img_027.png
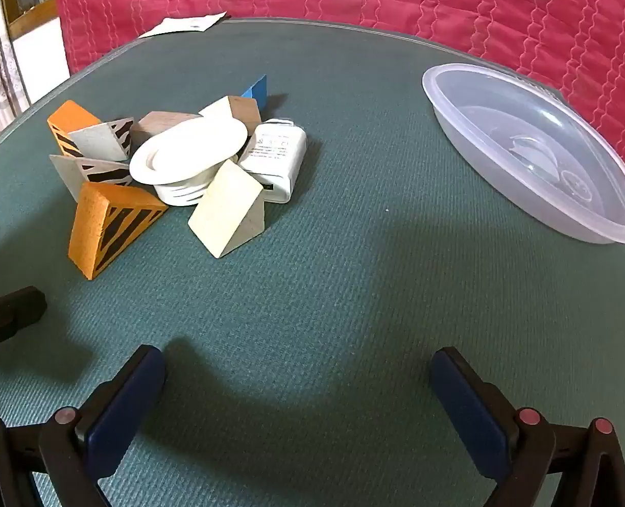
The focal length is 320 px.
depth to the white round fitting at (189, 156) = 14.6 centimeters.
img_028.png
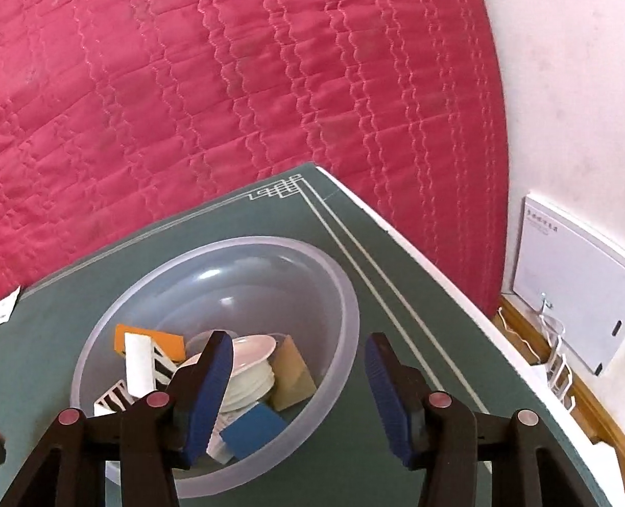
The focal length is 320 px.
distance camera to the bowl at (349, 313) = 18.2 centimeters.
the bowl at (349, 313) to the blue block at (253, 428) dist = 8.5 centimeters.
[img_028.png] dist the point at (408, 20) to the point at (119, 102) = 51.2 centimeters.
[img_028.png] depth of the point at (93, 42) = 31.9 centimeters.
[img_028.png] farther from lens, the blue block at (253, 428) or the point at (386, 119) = The point at (386, 119).
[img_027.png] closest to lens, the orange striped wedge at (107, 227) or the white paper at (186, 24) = The orange striped wedge.
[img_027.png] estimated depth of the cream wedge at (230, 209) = 13.7 centimeters.
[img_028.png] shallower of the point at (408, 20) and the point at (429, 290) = The point at (429, 290).
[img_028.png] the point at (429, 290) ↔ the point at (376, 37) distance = 45.3 centimeters.
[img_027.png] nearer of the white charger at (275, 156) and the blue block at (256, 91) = The white charger.
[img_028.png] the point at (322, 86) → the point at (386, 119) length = 13.1 centimeters.
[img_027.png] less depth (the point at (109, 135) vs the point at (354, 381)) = The point at (354, 381).
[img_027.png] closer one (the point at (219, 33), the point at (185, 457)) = The point at (185, 457).
